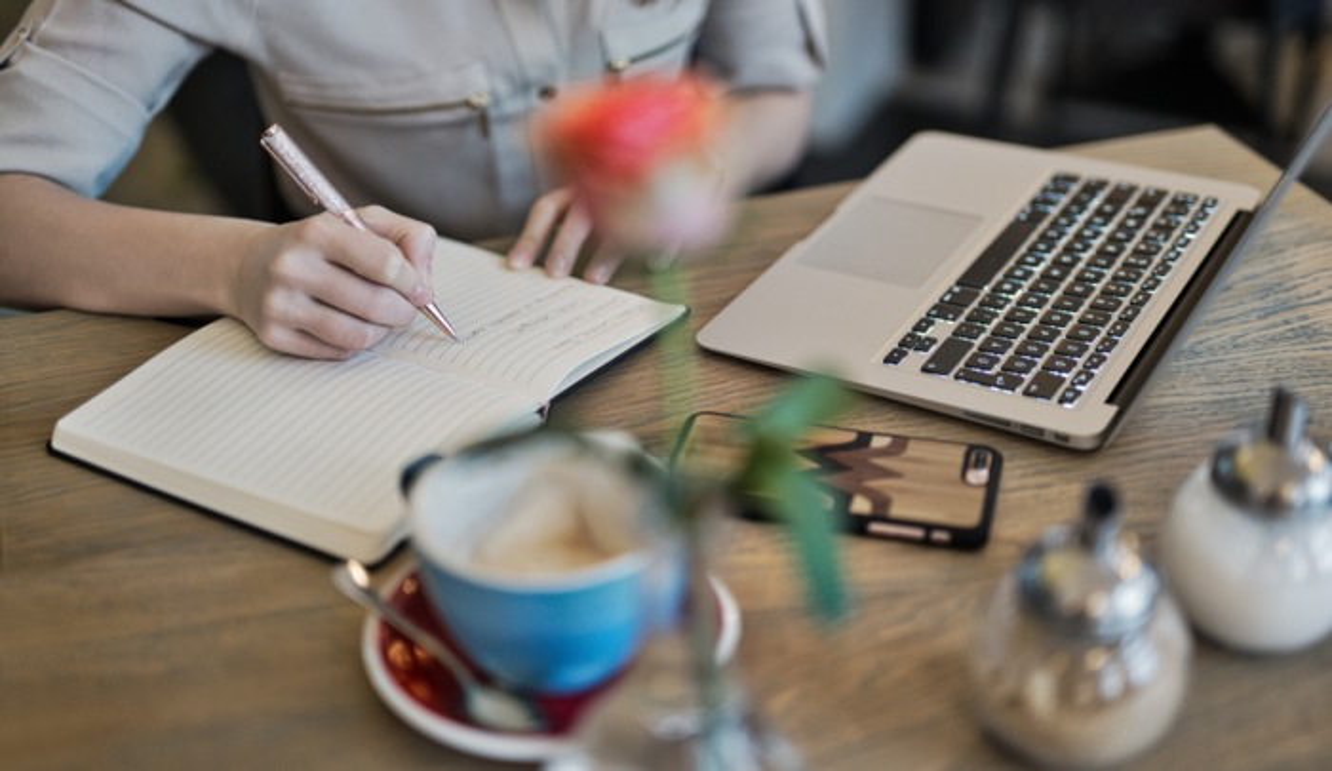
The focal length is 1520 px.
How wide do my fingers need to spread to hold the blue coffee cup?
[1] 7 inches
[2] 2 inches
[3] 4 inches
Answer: 3
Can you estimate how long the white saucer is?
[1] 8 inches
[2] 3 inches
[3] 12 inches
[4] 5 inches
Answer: 4
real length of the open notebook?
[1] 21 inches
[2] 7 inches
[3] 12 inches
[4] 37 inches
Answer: 3
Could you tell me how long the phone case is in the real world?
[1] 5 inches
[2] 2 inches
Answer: 1
